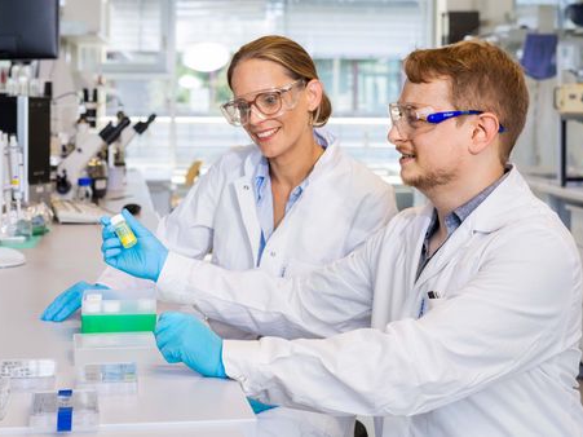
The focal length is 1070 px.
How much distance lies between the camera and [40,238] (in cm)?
330

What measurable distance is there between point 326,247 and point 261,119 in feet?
1.07

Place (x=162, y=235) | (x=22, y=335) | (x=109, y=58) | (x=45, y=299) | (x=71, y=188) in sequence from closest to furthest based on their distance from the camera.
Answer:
1. (x=22, y=335)
2. (x=45, y=299)
3. (x=162, y=235)
4. (x=71, y=188)
5. (x=109, y=58)

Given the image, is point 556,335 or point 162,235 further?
point 162,235

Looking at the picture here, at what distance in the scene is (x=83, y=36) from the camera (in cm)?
660

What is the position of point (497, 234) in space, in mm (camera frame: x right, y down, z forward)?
(328, 26, 1704)

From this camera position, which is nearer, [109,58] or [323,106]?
[323,106]

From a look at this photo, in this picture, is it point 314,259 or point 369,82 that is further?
point 369,82

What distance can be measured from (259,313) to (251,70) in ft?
2.00

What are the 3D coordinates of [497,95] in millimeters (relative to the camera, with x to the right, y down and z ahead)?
(348, -209, 1807)

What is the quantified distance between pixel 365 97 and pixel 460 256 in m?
7.24

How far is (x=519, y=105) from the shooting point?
1841mm

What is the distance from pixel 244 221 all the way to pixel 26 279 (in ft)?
1.76

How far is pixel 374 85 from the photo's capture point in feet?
29.2

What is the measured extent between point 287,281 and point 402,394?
25.6 inches

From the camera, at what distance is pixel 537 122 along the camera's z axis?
6.84 metres

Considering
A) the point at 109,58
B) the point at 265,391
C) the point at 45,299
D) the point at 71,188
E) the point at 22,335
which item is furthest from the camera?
the point at 109,58

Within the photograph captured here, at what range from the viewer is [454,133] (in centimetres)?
180

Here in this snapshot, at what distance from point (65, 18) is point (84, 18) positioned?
327mm

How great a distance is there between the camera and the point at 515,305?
1589 mm

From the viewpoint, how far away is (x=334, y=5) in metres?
8.72

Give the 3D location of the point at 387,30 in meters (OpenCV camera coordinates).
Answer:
(0.79, -1.55, 8.82)

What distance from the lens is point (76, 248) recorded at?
10.2 feet
